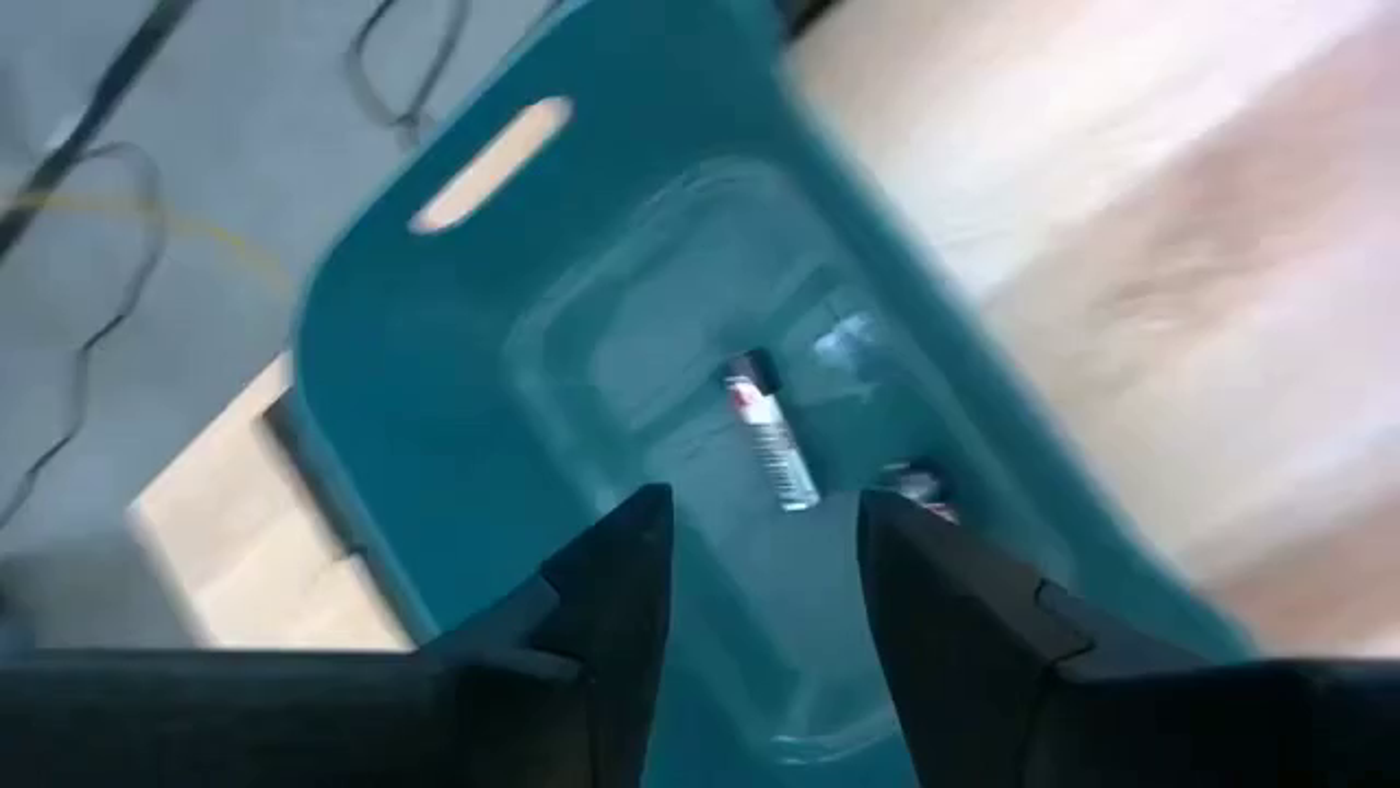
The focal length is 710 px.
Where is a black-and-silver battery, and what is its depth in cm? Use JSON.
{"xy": [751, 386], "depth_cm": 21.6}
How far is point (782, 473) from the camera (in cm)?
21.9
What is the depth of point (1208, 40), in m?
0.184
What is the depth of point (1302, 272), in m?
0.181
